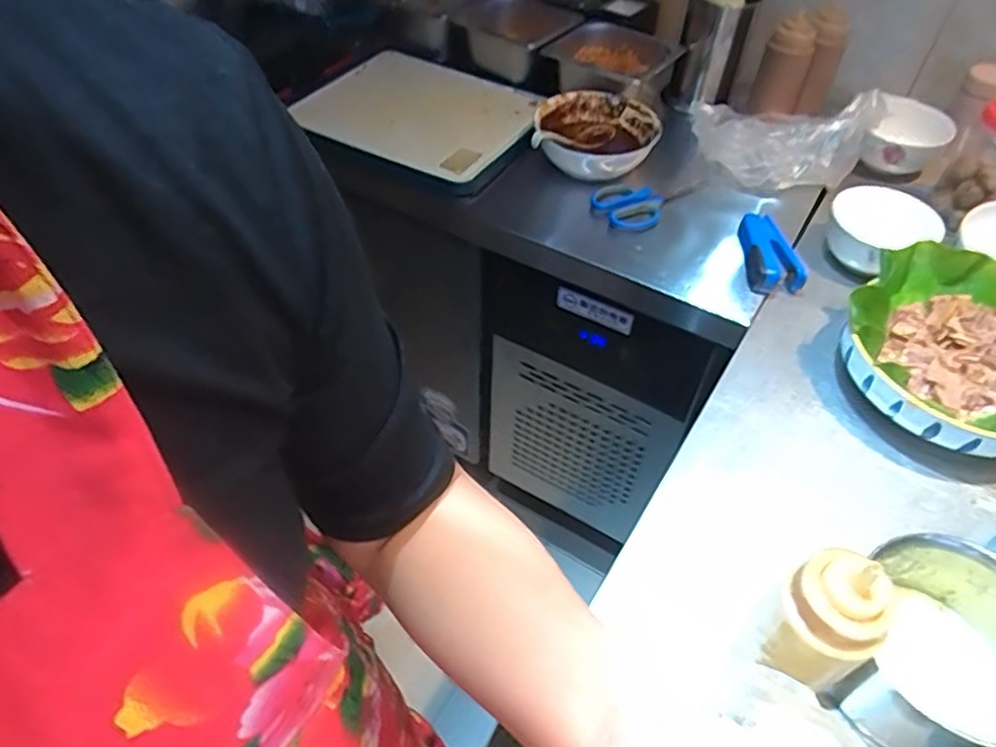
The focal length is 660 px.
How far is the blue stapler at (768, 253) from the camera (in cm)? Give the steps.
Edge pixels: (765, 214), (765, 294)
Physical size ≈ 9.8 cm
Size in the image = 294 − 214 = 80 px
Depth = focal length × physical size / size in the image = 660 × 9.8 / 80 = 80.9 cm
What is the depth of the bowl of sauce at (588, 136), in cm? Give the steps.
Edge pixels: (531, 136), (661, 136)
Physical size ≈ 18.5 cm
Size in the image = 661 − 531 = 130 px
Depth = focal length × physical size / size in the image = 660 × 18.5 / 130 = 93.9 cm
